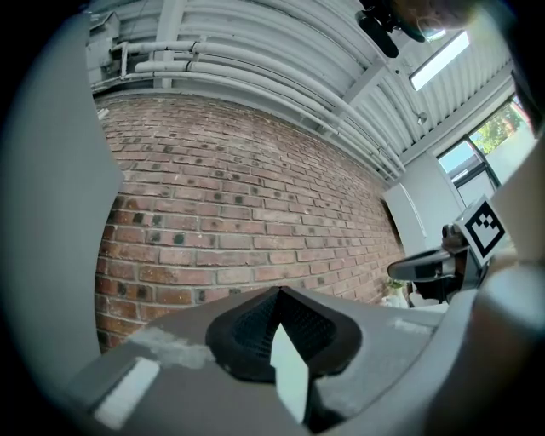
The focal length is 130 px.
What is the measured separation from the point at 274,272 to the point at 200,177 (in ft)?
1.561

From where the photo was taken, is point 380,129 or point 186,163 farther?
point 380,129

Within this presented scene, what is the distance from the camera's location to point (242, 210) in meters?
0.490

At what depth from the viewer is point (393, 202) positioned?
45.75 inches

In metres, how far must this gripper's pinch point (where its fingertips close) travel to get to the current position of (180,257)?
0.381

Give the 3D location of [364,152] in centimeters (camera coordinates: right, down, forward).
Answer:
(118.4, -93.1, 140.9)

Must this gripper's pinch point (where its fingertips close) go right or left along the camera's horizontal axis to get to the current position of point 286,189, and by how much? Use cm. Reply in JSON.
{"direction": "right", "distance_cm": 4.6}

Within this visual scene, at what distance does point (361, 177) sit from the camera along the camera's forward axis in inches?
50.94

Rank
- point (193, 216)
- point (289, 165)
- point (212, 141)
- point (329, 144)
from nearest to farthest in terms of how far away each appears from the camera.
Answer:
point (193, 216), point (212, 141), point (289, 165), point (329, 144)

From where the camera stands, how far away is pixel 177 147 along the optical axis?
0.466 meters

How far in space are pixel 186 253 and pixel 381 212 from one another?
5.539 feet

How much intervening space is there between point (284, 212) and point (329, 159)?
83.8cm

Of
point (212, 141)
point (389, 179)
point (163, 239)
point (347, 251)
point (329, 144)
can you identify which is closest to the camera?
point (163, 239)

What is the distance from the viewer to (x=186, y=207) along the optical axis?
400 millimetres

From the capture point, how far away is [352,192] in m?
0.995

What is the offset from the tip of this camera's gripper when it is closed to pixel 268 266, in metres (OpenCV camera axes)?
(-0.035, 0.113, 0.337)

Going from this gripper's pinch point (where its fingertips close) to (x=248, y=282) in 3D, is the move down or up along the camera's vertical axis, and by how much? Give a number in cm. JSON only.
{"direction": "down", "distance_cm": 15.0}

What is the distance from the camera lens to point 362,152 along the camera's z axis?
1404 millimetres

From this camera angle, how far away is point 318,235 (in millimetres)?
612

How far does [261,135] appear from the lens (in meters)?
0.765

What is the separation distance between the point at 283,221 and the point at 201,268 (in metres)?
0.361

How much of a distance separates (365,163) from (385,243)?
4.468 feet

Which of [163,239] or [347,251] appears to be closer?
[163,239]

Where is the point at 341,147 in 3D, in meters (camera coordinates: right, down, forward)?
(0.823, -0.929, 1.397)

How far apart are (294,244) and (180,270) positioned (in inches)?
16.68

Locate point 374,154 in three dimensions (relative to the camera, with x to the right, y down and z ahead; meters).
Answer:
(1.388, -0.941, 1.436)
